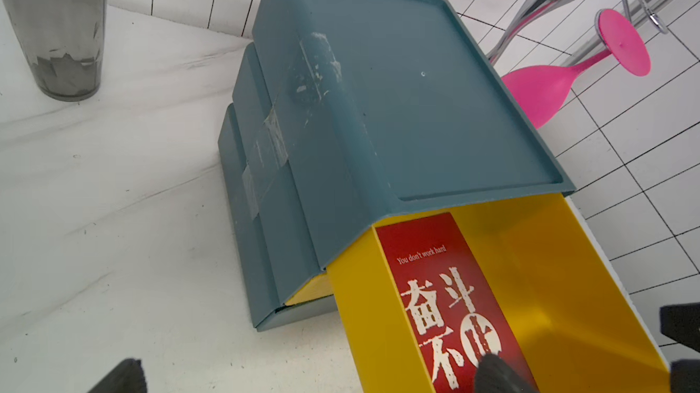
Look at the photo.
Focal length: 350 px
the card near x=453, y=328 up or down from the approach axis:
Down.
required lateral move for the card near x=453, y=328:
Right.
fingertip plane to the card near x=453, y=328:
103 mm.
